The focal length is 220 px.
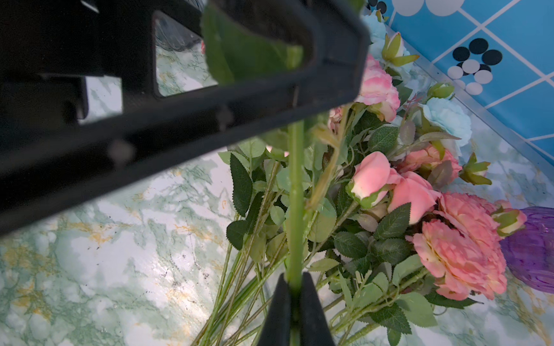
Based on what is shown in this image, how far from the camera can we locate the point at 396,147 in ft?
0.888

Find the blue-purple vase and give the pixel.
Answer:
(551, 251)

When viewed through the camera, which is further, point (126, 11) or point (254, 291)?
point (254, 291)

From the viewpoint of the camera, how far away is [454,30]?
0.323m

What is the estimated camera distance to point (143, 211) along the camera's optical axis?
0.324 m

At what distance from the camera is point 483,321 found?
0.305 meters

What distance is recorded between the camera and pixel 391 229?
0.250 m

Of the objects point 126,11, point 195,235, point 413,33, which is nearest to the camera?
point 126,11

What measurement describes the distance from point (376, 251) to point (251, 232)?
15.7 cm

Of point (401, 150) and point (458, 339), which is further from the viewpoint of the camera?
point (458, 339)

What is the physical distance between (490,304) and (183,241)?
0.454 metres

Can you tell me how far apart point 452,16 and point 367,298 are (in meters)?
0.403

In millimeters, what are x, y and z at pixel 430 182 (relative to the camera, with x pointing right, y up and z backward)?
(193, -11, -263)

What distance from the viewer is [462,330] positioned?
0.303m

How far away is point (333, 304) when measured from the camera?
30.0 centimetres

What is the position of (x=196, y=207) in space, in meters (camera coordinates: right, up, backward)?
(-0.117, -0.047, -0.325)

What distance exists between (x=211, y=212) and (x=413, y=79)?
390 mm

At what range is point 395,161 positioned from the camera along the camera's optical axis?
0.936ft
